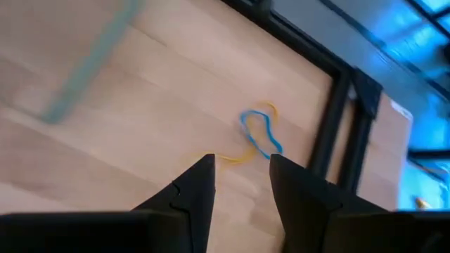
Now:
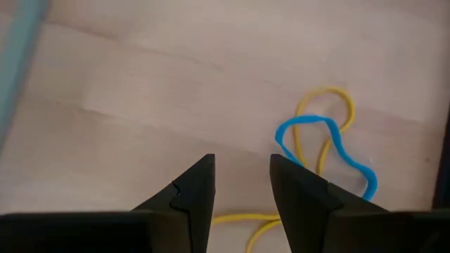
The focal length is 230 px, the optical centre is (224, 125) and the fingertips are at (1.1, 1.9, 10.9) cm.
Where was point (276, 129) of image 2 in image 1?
[240, 115]
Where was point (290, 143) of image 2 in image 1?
[246, 124]
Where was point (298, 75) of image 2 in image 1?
[254, 90]
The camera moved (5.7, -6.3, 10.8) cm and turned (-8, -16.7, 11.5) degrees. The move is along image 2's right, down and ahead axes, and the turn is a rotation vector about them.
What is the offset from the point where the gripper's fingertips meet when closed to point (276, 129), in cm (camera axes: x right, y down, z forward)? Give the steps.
Same point in image 1: (240, 115)
Lens distortion: small
With the camera's turn undone = (240, 115) rotated by (8, 16.7, -11.5) degrees = (305, 70)
Disparity in y = 70 − 129 = -59 px
Pixels from centre = 70 − 125 = -55 px
Depth = (focal length × move down − pixels from centre × move ahead) / disparity = (230 × (-6.3) − (-55) × 10.8) / (-59) = (-1449 − (-594)) / (-59) = -855 / (-59) = 14.5 cm
Right of the camera = (x − centre x) × depth / focal length = (276 − 224) × 14.5 / 230 = 3.3 cm
Down from the camera = (y − centre y) × depth / focal length = (129 − 125) × 14.5 / 230 = 0.3 cm
Offset = (right, down, depth) − fingertips = (3.3, 0.3, 14.5) − (1.1, 1.9, 10.9) = (2.2, -1.6, 3.6) cm
Between the fingers? no
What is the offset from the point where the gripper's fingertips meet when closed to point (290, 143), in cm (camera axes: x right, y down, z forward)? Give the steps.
Same point in image 1: (246, 124)
Lens distortion: small
With the camera's turn undone = (246, 124) rotated by (8, 16.7, -11.5) degrees = (314, 78)
Disparity in y = 78 − 143 = -65 px
Pixels from centre = 78 − 125 = -47 px
Depth = (focal length × move down − pixels from centre × move ahead) / disparity = (230 × (-6.3) − (-47) × 10.8) / (-65) = (-1449 − (-507.6)) / (-65) = -941.4 / (-65) = 14.5 cm
Right of the camera = (x − centre x) × depth / focal length = (290 − 224) × 14.5 / 230 = 4.2 cm
Down from the camera = (y − centre y) × depth / focal length = (143 − 125) × 14.5 / 230 = 1.1 cm
Offset = (right, down, depth) − fingertips = (4.2, 1.1, 14.5) − (1.1, 1.9, 10.9) = (3.1, -0.8, 3.6) cm
Between the fingers? no
